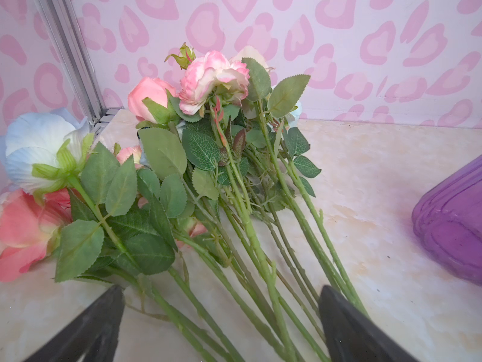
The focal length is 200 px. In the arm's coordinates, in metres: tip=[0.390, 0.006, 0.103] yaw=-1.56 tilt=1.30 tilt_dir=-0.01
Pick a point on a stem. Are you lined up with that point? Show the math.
Stem: pixel (201, 311)
Where the gripper would land if lowered vertically: (215, 341)
Error right in the picture ≈ -0.011 m
Error up in the picture ≈ 0.017 m
Picture right, in the arm's axes = (cos(yaw), sin(yaw)) = (cos(-1.56), sin(-1.56)) = (0.011, -1.000)
Picture up, in the arm's axes = (-sin(yaw), cos(yaw)) = (1.000, 0.011)
Move = error right × picture right + error up × picture up = -0.011 × (0.011, -1.000) + 0.017 × (1.000, 0.011) = (0.017, 0.011) m
New position = tip + move = (0.390, 0.006) + (0.017, 0.011) = (0.407, 0.017) m
Distance to move = √(0.017² + 0.011²) = 0.02025 m
Lined up (within 0.02 m)? 0.02025 ≥ 0.02, so no
